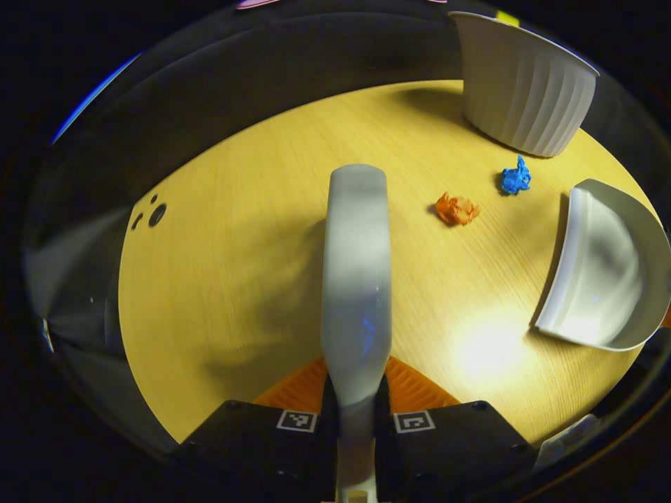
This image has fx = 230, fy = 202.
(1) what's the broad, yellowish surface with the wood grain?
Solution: a wooden tabletop
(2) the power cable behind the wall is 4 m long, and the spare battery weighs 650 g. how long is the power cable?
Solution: the power cable is 4 m long.
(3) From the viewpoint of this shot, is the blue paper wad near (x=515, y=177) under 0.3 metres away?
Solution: Yes.
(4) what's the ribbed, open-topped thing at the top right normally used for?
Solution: holding things, like a bin
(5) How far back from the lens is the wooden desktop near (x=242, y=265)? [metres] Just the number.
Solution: 0.216
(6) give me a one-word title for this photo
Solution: tidying
